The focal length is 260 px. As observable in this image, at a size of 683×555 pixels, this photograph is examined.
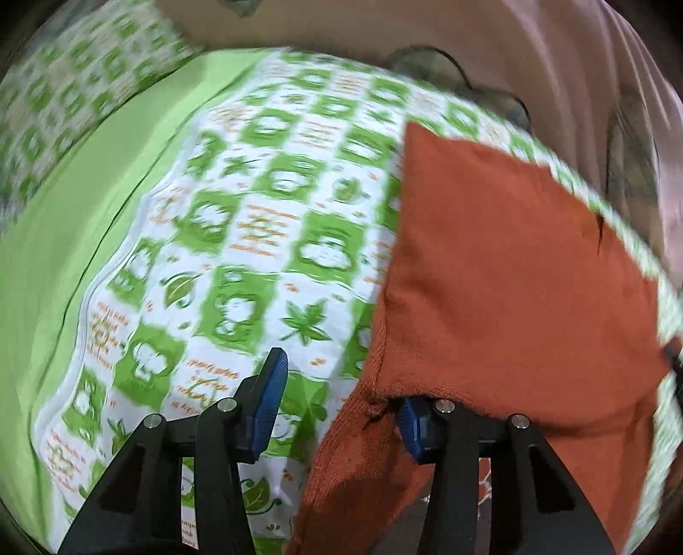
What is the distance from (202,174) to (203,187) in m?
0.013

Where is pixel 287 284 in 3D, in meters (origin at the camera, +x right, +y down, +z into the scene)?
(-0.024, 0.001, 0.127)

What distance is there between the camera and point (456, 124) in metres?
0.187

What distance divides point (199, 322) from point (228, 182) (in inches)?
3.44

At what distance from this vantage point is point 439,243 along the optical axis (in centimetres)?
13.2

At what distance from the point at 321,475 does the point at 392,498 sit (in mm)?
36

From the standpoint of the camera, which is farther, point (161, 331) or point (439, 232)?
point (439, 232)

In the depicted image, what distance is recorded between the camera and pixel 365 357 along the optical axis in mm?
118

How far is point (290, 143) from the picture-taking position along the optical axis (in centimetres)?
16.0

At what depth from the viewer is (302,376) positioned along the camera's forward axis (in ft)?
0.365

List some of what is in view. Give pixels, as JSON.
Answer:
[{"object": "plain green strip", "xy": [86, 214]}]

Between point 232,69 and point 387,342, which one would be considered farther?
point 232,69

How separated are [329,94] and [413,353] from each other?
0.693 feet

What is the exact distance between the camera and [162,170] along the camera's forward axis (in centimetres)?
14.5

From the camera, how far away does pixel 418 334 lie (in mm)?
113

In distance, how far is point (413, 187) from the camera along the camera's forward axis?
0.145 meters

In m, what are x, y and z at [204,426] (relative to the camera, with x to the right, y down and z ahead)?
(-0.040, 0.043, 0.063)

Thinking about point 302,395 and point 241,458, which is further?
point 302,395
